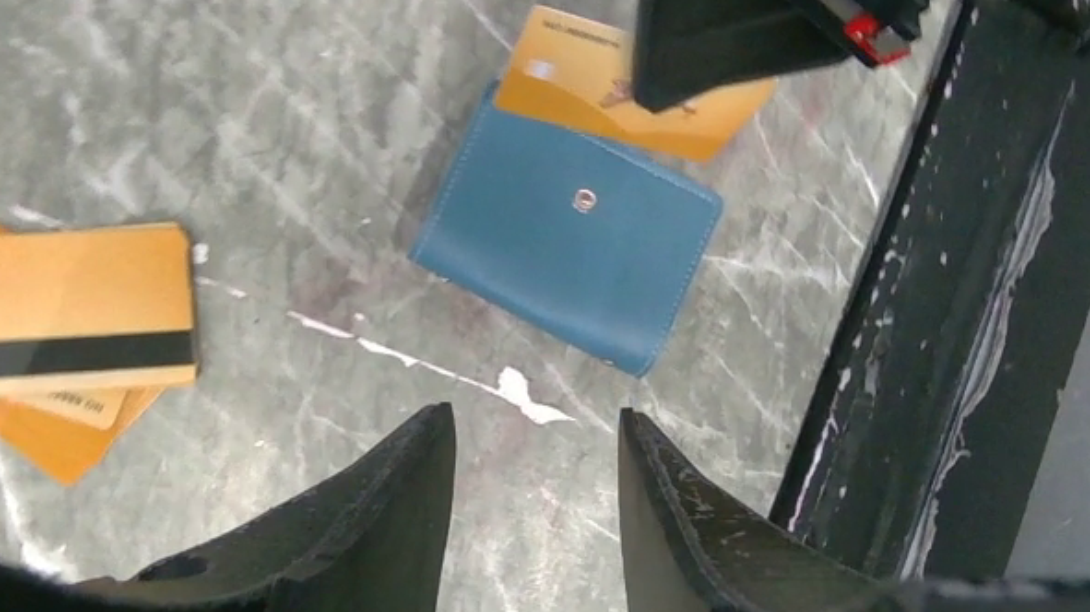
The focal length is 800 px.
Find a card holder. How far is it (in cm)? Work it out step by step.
Pixel: (567, 227)
Edges: (449, 170), (686, 288)
Size in the image = sqrt((686 - 449)**2 + (288 - 170)**2) = 265 px
Real size ~ 10.2 cm
Depth = focal length * real size / size in the image = 800 * 10.2 / 265 = 30.8 cm
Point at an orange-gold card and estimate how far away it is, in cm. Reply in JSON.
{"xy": [567, 78], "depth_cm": 26.6}
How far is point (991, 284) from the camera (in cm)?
37.4
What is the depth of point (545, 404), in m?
0.323
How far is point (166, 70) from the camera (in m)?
0.284
